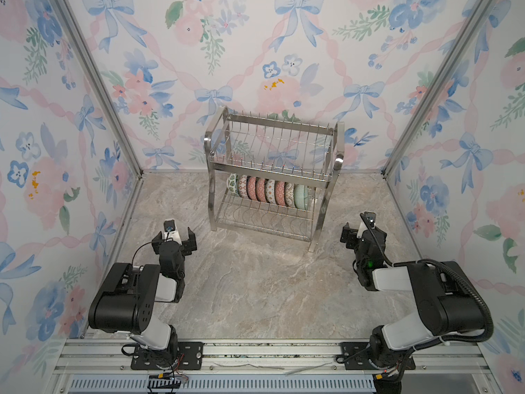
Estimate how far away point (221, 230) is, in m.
1.029
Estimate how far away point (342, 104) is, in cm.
101.4
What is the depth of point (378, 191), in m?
1.164
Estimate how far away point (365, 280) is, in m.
0.716
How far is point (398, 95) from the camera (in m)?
0.982
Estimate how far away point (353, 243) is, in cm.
87.3
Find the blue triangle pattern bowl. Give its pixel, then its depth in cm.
(243, 189), 102.5 cm
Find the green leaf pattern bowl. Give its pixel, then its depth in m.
(232, 183), 1.025 m
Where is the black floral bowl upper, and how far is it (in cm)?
(279, 189), 100.1 cm
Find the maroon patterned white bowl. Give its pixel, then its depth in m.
(289, 187), 1.007 m
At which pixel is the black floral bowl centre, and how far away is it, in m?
(251, 183), 1.019 m
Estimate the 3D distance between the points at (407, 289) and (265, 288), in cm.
43.8
